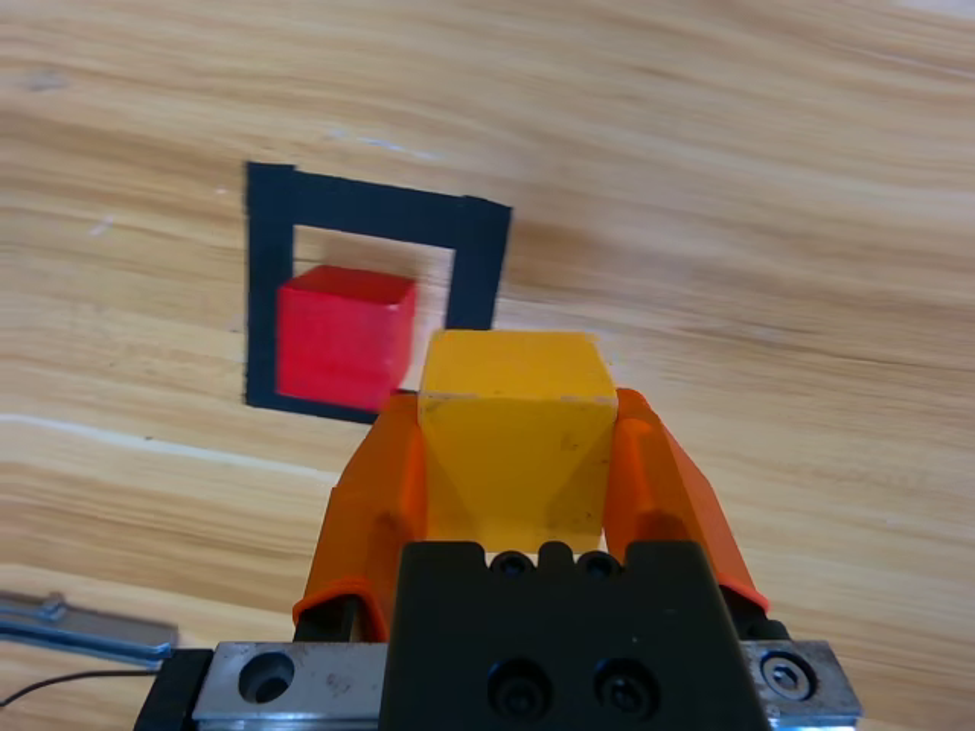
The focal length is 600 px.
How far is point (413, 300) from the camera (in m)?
0.234
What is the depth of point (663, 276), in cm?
22.9
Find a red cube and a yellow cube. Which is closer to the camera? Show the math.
Red cube: at (343, 319), depth ≈ 20.3 cm
Yellow cube: at (515, 404), depth ≈ 12.4 cm
Comparison: 12.4 < 20.3
Answer: yellow cube
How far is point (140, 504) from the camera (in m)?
0.289
